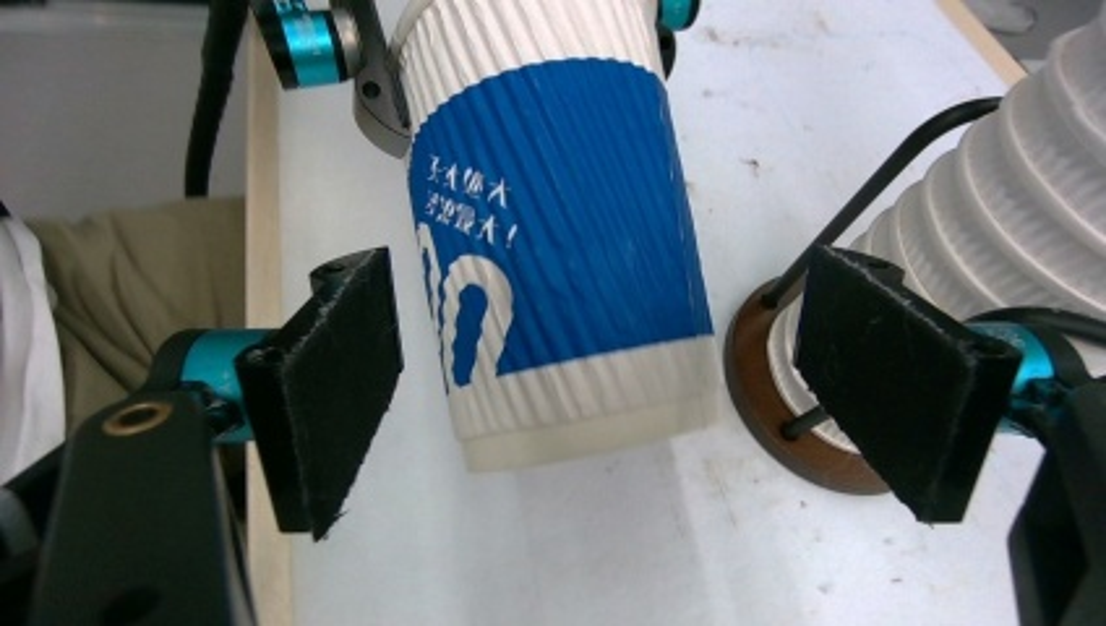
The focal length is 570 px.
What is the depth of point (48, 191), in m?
0.985
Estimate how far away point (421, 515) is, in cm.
20.9
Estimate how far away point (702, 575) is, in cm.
21.4
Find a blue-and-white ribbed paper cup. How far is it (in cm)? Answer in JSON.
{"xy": [567, 293], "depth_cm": 9.7}
